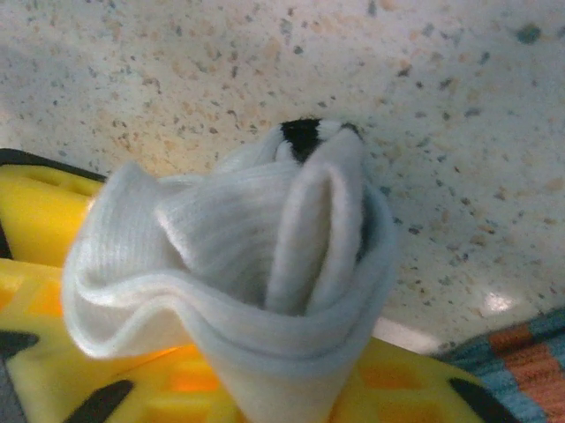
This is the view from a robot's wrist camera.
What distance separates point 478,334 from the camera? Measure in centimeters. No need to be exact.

9 centimeters.

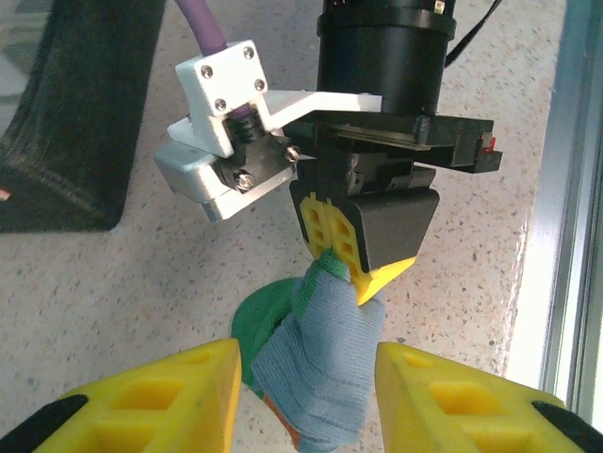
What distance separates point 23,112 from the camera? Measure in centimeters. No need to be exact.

20 centimeters.

